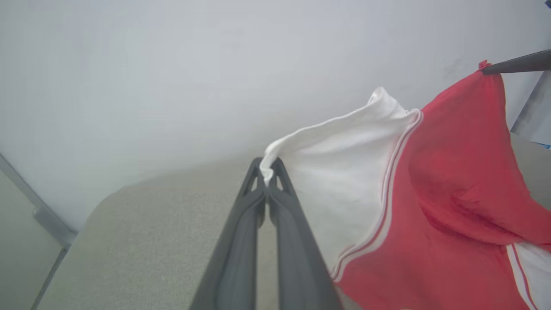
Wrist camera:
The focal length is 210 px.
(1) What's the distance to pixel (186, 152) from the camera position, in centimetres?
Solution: Maybe 66 centimetres.
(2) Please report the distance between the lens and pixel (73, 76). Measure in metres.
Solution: I'd say 0.49 metres.
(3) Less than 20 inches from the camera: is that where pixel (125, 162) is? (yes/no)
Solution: No
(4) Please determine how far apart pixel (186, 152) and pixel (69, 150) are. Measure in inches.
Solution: Roughly 13 inches in a straight line.
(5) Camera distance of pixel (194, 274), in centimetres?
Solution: I'd say 30 centimetres.
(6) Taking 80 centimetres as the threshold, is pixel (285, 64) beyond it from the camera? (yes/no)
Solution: No
